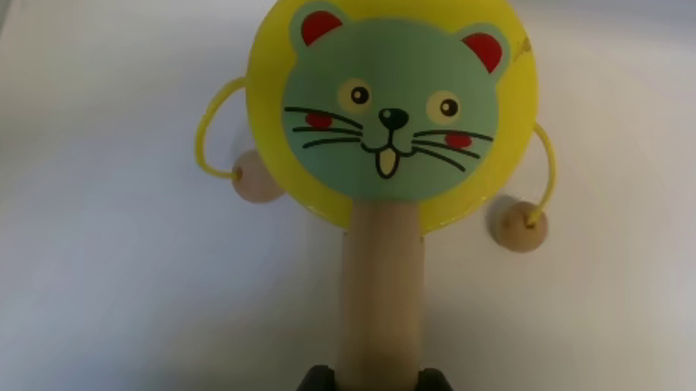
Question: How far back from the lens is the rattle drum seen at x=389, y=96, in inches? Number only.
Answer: 3.5

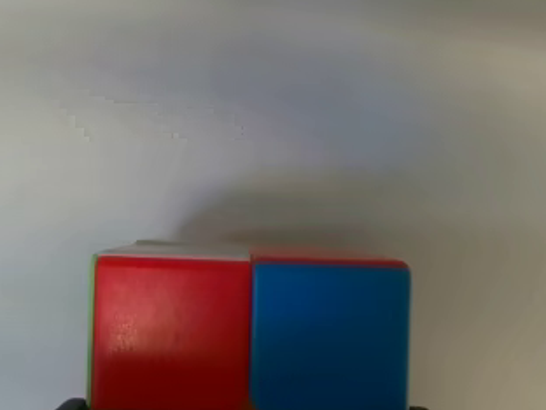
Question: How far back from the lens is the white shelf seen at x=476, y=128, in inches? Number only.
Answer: 6.9

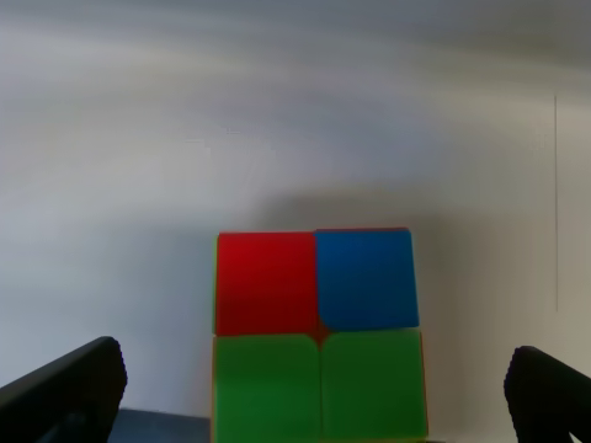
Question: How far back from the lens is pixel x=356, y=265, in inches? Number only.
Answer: 4.1

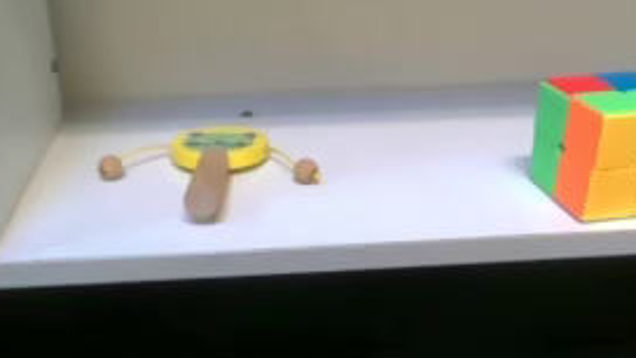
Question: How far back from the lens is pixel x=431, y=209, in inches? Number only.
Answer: 13.6

